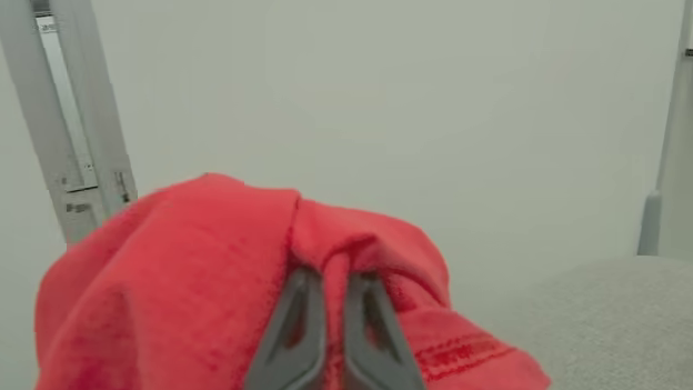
Pick the nearer of pixel (594,46) and pixel (26,9).
=> Pixel (26,9).
distance camera pixel (462,58)
I need it in cm.
=> Roughly 74.7 centimeters.
Can you tell if pixel (214,40) is more than 40 centimeters away from the camera?
=> Yes.
Distance between pixel (462,58) and pixel (214,40) please
I need it in cm.
=> Roughly 33.8 centimeters.
Tell me the distance from the viewpoint to pixel (501,188). I need it in cm.
=> Roughly 85.0 centimeters.
Check whether the distance from the camera to pixel (409,137) is below 90 centimeters.
=> Yes.
Say the depth of pixel (28,266). I need it in cm.
=> Roughly 53.2 centimeters.
What is the Euclidean distance between pixel (501,188) and pixel (594,46) (cm)?
=> Roughly 26.0 centimeters.
